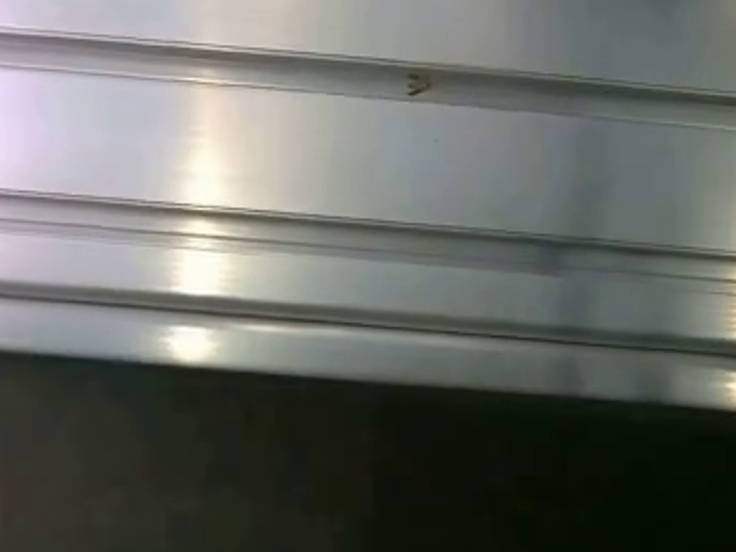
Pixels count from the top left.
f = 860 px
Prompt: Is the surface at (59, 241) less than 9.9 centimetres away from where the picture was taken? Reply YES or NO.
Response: NO.

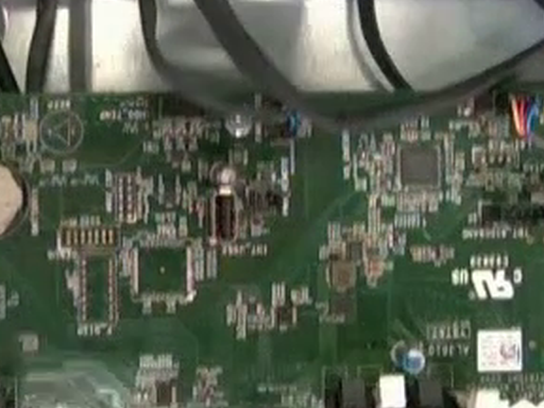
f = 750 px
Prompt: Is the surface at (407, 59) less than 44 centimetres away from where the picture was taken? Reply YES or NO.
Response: YES.

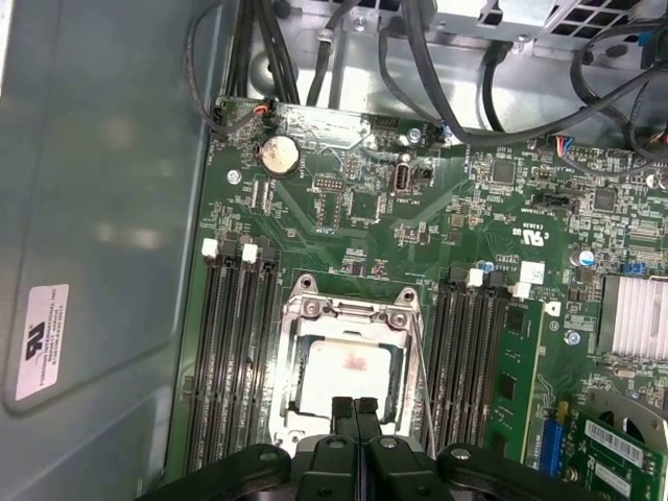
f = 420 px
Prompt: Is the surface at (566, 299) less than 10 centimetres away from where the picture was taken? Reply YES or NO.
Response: NO.

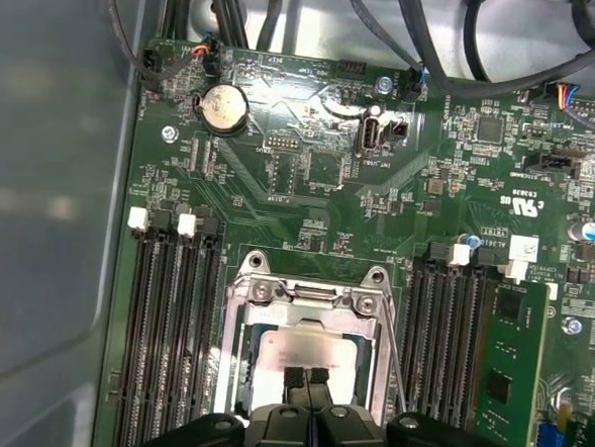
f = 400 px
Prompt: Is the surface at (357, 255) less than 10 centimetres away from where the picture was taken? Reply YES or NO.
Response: NO.

